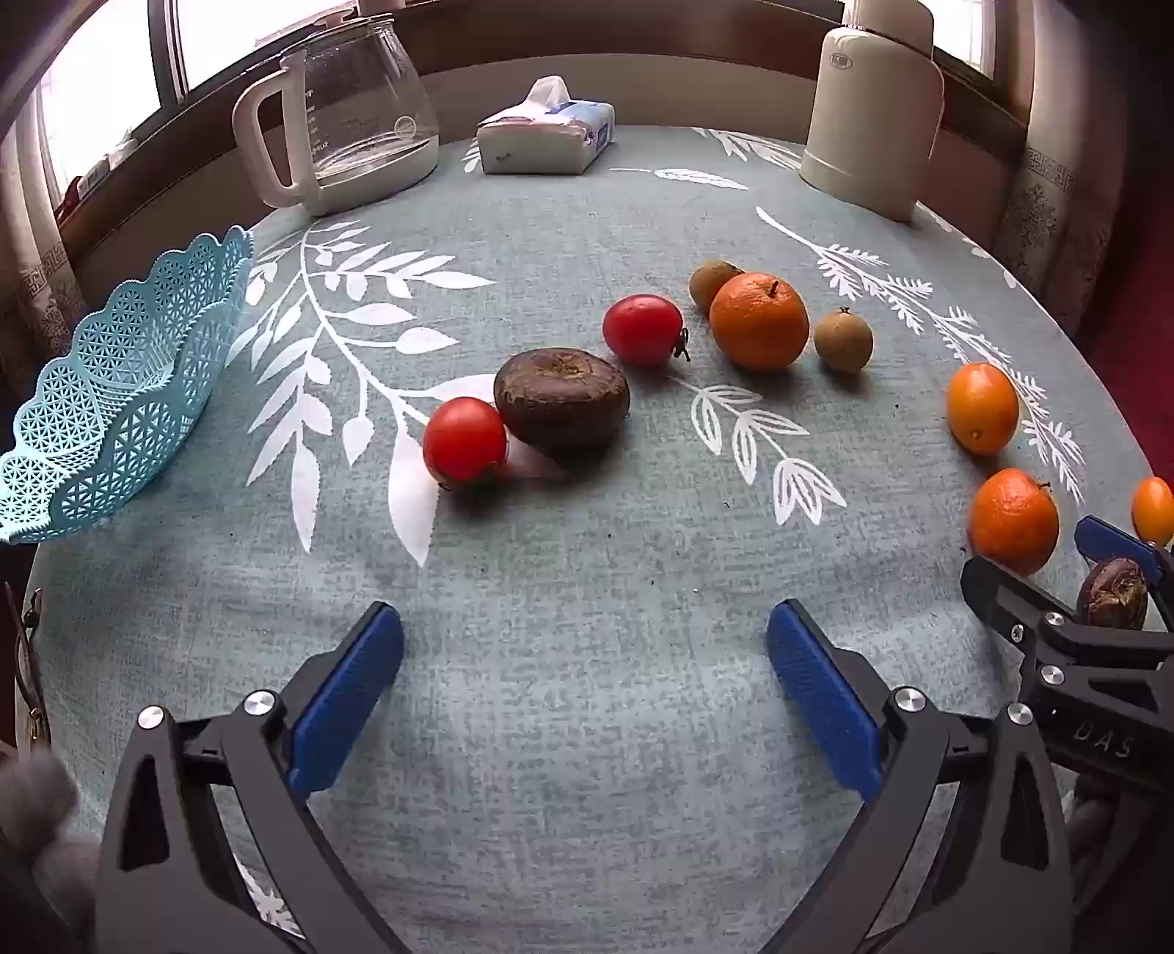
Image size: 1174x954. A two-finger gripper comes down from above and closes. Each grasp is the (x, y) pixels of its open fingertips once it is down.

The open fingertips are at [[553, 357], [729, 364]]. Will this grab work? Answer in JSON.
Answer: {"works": false, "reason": "blocked"}

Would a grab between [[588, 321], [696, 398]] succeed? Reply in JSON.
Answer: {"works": true}

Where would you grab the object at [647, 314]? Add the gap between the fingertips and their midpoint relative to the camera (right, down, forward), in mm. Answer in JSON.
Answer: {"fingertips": [[583, 329], [710, 379]], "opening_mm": 55, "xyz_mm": [23, -48, 164]}

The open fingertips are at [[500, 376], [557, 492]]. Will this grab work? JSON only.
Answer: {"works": true}

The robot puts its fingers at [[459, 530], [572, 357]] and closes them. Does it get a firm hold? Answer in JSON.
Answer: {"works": true}

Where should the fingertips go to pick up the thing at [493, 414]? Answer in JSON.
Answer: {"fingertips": [[409, 432], [655, 393]]}

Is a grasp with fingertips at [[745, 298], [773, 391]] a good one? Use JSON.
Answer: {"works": true}

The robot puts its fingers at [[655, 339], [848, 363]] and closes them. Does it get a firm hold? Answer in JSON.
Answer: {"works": false, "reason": "blocked"}

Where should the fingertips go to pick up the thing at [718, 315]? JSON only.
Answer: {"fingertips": [[698, 349], [812, 341]]}

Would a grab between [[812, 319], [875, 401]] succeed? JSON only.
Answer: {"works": true}

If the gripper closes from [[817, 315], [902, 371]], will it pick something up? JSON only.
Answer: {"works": false, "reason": "slips"}

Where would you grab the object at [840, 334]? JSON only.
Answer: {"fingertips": [[796, 324], [883, 388]]}

